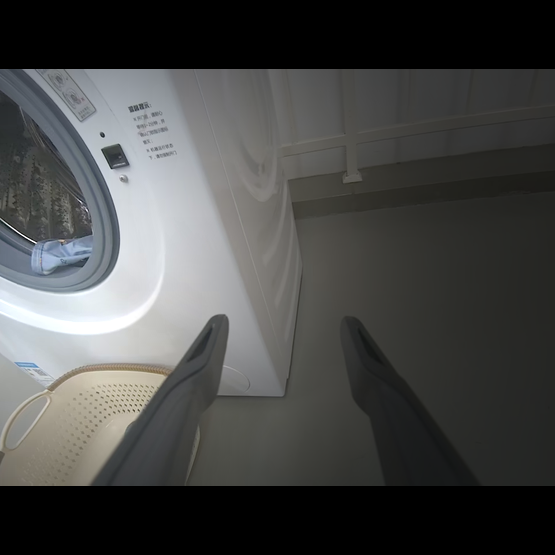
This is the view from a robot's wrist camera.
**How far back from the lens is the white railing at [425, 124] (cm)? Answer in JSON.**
{"answer_cm": 93.5}

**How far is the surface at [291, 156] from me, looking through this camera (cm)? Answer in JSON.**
{"answer_cm": 112.8}

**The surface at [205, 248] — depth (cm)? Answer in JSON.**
{"answer_cm": 32.1}

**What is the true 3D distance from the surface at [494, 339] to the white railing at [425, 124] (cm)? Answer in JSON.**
{"answer_cm": 75.1}

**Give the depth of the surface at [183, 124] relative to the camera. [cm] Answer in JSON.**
{"answer_cm": 24.5}

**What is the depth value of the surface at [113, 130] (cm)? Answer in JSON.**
{"answer_cm": 26.9}

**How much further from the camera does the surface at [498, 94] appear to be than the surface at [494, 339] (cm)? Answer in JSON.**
{"answer_cm": 34.0}

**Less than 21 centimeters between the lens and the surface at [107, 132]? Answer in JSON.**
{"answer": false}

